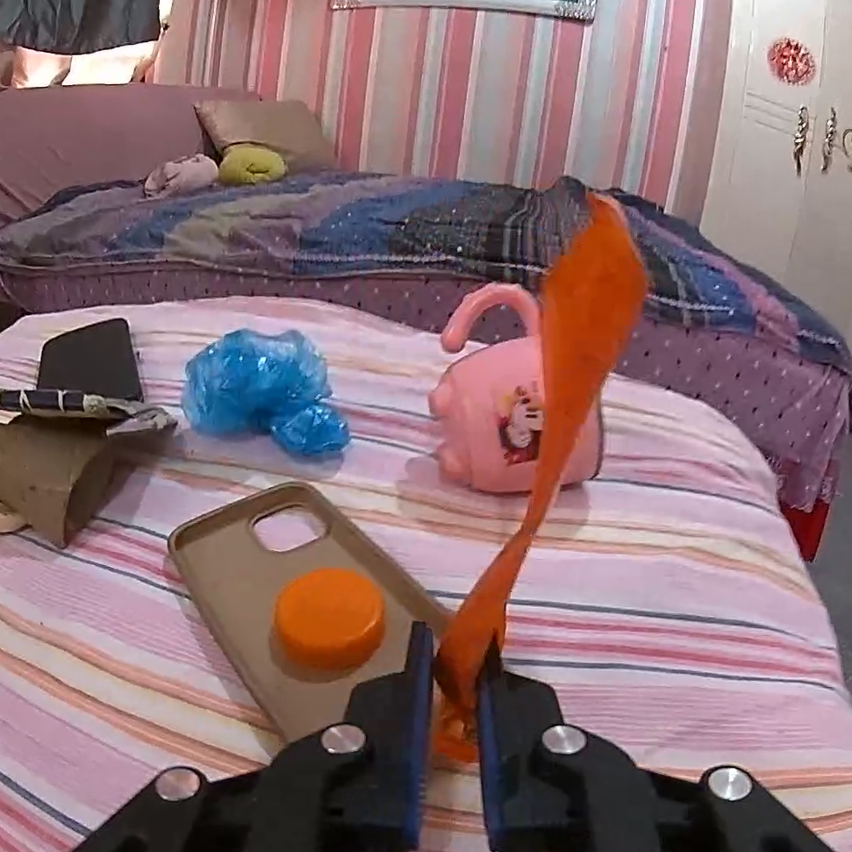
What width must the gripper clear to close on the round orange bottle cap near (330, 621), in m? 0.041m
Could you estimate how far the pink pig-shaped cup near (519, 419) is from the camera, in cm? 23.9cm
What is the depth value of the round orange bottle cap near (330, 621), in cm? 18.0cm
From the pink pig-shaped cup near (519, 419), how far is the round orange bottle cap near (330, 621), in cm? 12.1cm
